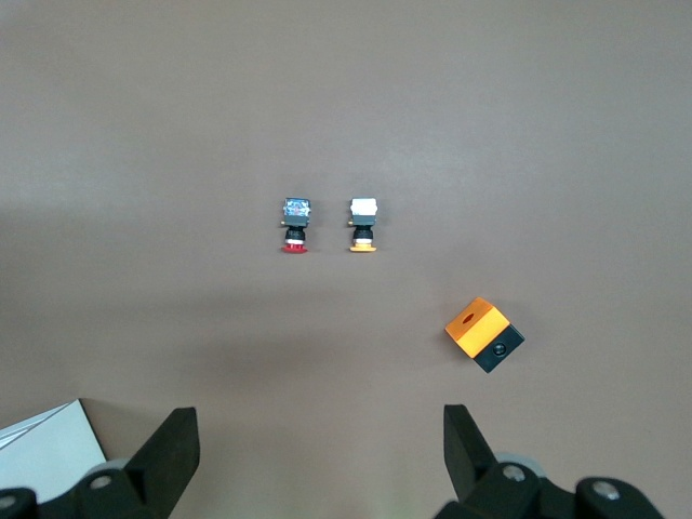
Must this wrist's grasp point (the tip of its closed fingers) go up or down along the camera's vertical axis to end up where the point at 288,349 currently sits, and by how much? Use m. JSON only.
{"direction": "down", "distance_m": 0.077}

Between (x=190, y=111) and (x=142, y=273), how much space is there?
253 millimetres

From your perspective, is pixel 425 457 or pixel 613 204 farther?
pixel 425 457

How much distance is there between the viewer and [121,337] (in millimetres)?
647

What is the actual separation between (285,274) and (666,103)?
612 millimetres

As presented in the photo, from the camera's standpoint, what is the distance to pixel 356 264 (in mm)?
633

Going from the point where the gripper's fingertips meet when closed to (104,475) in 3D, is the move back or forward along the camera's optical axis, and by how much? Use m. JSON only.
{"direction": "back", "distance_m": 0.051}

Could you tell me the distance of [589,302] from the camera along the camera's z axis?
63.7 centimetres

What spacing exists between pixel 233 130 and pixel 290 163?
9.7 centimetres

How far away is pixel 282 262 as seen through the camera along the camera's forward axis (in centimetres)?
63.3

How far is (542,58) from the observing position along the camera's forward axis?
59.9 centimetres

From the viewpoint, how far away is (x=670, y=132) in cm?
60.8

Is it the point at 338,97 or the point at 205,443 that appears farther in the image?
the point at 205,443

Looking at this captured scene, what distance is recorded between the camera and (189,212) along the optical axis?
2.055 feet

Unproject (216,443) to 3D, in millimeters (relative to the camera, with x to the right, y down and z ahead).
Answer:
(-211, 292, 665)

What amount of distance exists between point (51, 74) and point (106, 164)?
0.15 metres

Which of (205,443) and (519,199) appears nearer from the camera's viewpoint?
(519,199)

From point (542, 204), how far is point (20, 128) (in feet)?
2.57

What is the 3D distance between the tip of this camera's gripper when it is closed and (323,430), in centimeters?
54.2

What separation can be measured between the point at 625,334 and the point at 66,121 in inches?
35.63

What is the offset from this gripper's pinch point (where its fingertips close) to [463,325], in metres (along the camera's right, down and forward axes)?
(0.174, 0.033, 0.432)

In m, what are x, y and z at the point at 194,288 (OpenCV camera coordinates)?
(-0.236, 0.041, 0.638)

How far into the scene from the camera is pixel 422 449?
66.5cm

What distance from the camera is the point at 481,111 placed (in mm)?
608

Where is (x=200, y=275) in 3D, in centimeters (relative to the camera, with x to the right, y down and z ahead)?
(-22.5, 2.1, 63.6)
